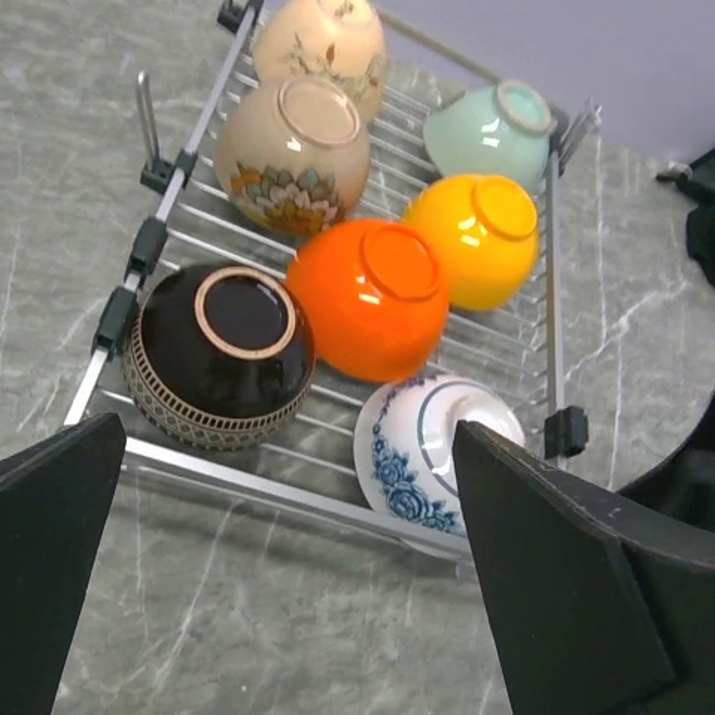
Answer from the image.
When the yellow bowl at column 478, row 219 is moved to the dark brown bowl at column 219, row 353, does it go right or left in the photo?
left
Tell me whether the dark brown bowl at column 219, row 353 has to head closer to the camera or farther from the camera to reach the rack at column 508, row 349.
farther
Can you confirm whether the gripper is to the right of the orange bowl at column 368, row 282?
no
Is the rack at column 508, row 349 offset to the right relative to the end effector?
yes
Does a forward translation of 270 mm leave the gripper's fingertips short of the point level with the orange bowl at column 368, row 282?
no
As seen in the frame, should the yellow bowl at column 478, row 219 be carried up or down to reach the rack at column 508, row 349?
down
